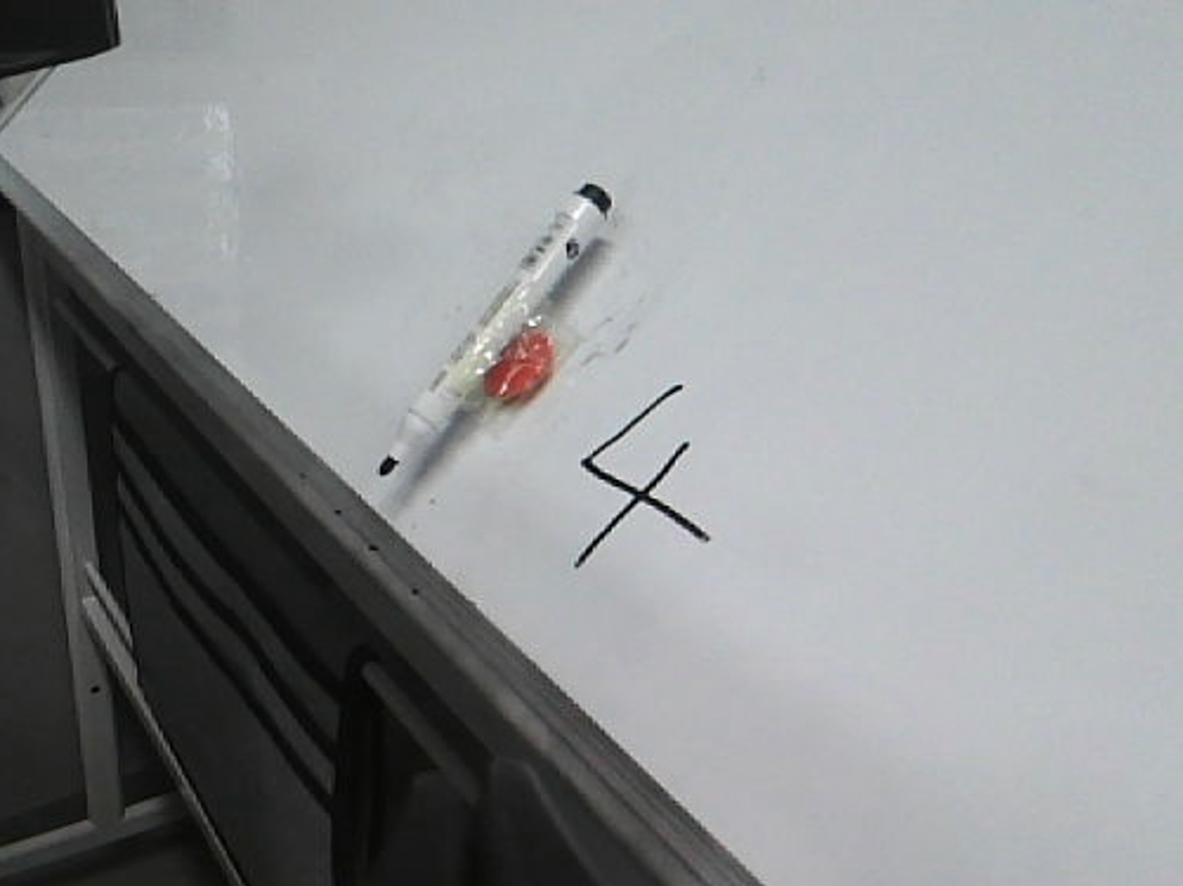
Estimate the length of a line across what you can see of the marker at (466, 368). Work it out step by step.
Physical span ≈ 13.3 cm
Edge pixels: (386, 474), (602, 190)
Apparent span = √((602 - 386)² + (474 - 190)²) = 357 px
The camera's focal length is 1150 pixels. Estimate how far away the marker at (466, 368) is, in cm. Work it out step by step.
Distance from the camera = focal length · physical span / apparent span = 1150 · 13.3 / 357 = 42.8 cm
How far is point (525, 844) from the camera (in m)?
0.10
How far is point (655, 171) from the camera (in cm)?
43.2
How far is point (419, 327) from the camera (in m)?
0.47
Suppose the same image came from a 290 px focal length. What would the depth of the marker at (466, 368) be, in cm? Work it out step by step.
Distance from the camera = focal length · physical span / apparent span = 290 · 13.3 / 357 = 10.8 cm
